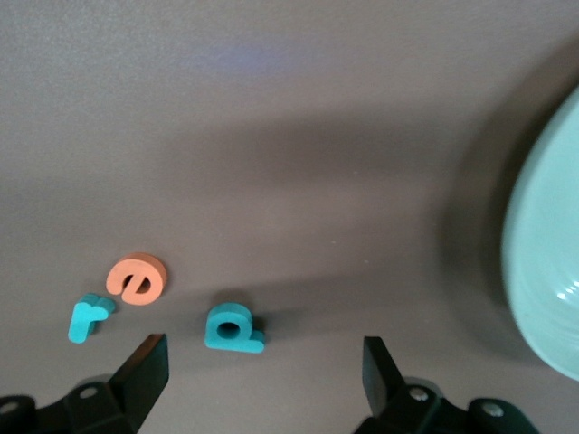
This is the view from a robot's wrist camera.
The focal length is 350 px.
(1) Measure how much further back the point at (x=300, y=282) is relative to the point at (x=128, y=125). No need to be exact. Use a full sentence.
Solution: The additional distance from the camera to the point at (x=300, y=282), beyond the point at (x=128, y=125), is 0.03 meters.
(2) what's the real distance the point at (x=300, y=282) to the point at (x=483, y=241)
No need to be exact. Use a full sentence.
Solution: The distance separating the point at (x=300, y=282) and the point at (x=483, y=241) is roughly 0.10 meters.
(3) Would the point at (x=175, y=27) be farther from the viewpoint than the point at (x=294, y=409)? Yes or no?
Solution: No.
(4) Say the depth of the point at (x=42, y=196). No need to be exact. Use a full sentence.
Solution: From where the picture was taken, the point at (x=42, y=196) is about 0.16 meters away.
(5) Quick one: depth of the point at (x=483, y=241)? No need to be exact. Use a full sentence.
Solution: Relative to the camera, the point at (x=483, y=241) sits at a depth of 0.18 meters.
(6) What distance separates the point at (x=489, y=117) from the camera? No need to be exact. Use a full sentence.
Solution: The distance between the lens and the point at (x=489, y=117) is 0.16 meters.
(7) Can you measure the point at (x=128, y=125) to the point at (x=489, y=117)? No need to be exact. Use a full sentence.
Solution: The distance from the point at (x=128, y=125) to the point at (x=489, y=117) is 0.16 meters.
